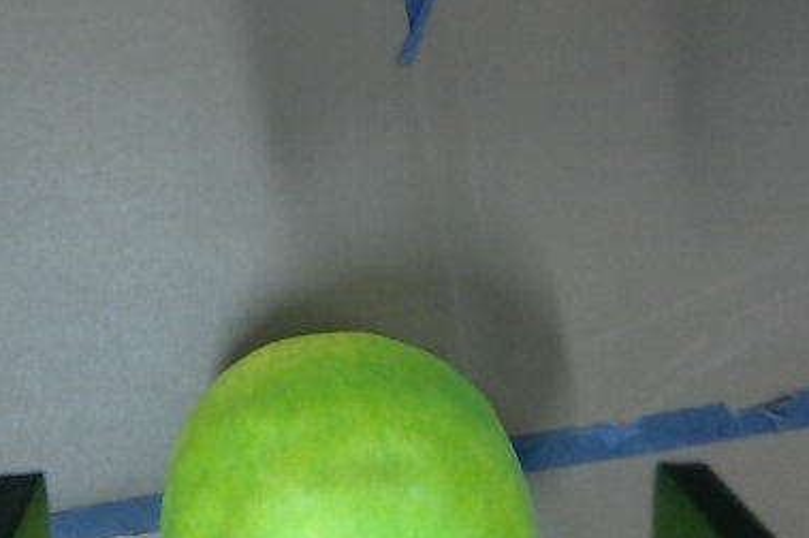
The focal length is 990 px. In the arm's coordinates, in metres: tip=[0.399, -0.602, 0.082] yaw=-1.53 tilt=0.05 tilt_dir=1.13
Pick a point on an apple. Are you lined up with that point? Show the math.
Apple: pixel (344, 504)
Spot straight below the gripper: (342, 418)
Error right in the picture ~ 0.000 m
Error up in the picture ~ -0.015 m
Picture right, in the arm's axes = (cos(yaw), sin(yaw)) = (cos(-1.53), sin(-1.53)) = (0.041, -0.999)
Picture up, in the arm's axes = (-sin(yaw), cos(yaw)) = (0.999, 0.041)
Move = error right * picture right + error up * picture up = 0.000 * (0.041, -0.999) + (-0.015) * (0.999, 0.041) = (-0.015, -0.001) m
New position = tip + move = (0.399, -0.602) + (-0.015, -0.001) = (0.384, -0.603) m
Distance to move = sqrt((-0.015)**2 + (-0.001)**2) = 0.015 m
Lined up (within 0.02 m)? 0.015 < 0.02, so yes
